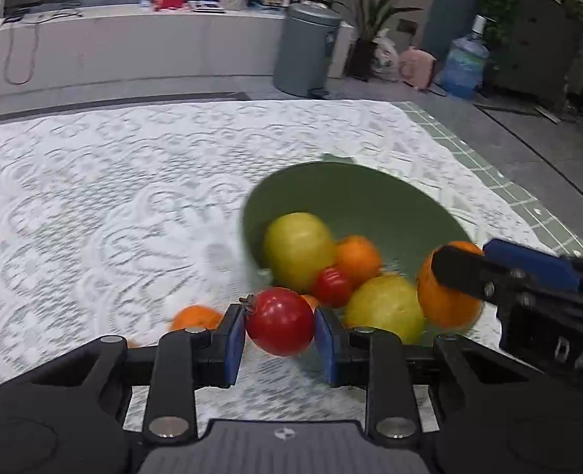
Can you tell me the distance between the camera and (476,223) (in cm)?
47.1

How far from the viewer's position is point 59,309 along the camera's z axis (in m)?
0.266

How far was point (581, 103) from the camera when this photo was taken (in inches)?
132.18

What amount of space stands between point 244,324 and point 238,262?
0.652 feet

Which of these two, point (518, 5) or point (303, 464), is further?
point (518, 5)

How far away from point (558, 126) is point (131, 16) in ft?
10.623

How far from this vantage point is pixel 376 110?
2.220 feet

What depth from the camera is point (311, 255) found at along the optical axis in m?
0.297

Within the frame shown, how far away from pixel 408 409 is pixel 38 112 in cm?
160.5

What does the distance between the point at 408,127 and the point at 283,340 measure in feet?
1.957

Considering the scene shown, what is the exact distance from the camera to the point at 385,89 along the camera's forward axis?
6.657ft

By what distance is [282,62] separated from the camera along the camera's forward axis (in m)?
1.630

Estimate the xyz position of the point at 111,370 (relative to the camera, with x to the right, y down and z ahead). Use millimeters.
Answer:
(-41, 31, 78)

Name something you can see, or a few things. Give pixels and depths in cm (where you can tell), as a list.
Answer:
- white lace tablecloth (48, 213)
- green bowl (364, 192): 35.7 cm
- small tomato (332, 287): 27.9 cm
- red tomato (280, 322): 14.3 cm

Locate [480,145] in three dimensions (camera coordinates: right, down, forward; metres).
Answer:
(0.964, -0.455, 1.761)

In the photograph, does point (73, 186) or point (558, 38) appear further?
point (558, 38)

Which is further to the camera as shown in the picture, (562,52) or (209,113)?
(562,52)

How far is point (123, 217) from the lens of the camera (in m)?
0.356
